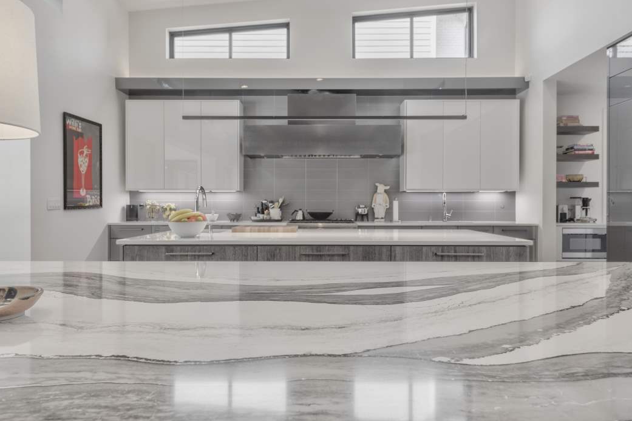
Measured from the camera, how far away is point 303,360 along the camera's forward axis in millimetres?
567

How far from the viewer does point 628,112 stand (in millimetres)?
3185

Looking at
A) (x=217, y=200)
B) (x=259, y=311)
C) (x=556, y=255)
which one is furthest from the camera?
(x=217, y=200)

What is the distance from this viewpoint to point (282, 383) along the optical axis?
1.61ft

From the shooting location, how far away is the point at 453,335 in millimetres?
673

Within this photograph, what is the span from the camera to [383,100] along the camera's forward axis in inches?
208

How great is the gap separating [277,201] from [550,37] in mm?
3546

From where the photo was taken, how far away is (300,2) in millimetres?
5202

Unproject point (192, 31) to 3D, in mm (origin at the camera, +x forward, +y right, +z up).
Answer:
(5349, -1578, 2299)

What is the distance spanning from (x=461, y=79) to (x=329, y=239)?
333 centimetres

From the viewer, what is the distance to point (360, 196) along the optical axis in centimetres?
534

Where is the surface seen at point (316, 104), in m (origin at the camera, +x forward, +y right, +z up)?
(4.74, 0.00, 1.21)

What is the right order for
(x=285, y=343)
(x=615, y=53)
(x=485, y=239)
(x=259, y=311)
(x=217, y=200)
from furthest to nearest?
(x=217, y=200) → (x=615, y=53) → (x=485, y=239) → (x=259, y=311) → (x=285, y=343)

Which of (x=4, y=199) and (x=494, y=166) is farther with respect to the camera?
(x=494, y=166)

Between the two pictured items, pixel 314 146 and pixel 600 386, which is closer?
pixel 600 386

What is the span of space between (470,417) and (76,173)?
446cm

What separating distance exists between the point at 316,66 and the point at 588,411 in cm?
522

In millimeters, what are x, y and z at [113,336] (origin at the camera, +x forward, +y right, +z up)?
(669, -325, -203)

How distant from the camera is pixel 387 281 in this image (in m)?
1.11

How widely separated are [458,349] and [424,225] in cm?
425

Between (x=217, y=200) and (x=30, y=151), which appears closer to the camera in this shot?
(x=30, y=151)

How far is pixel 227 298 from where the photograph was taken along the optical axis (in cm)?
93

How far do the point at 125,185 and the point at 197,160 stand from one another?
3.09 ft
